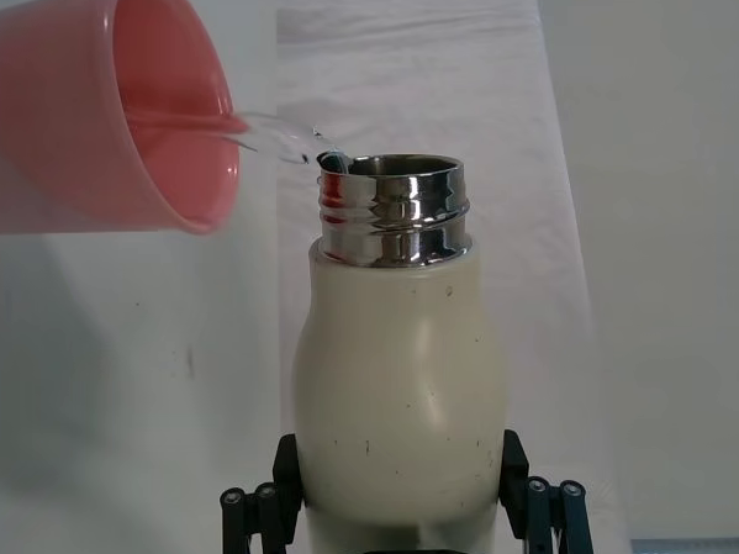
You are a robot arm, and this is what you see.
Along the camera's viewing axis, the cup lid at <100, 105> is 4.0in out.
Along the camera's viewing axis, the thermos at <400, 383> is 5.0in out.
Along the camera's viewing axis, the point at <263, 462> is 14.9in out.
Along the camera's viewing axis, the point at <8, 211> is 5.0in out.
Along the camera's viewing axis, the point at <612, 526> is 16.8in out.
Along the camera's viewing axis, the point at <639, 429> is 26.4in out.
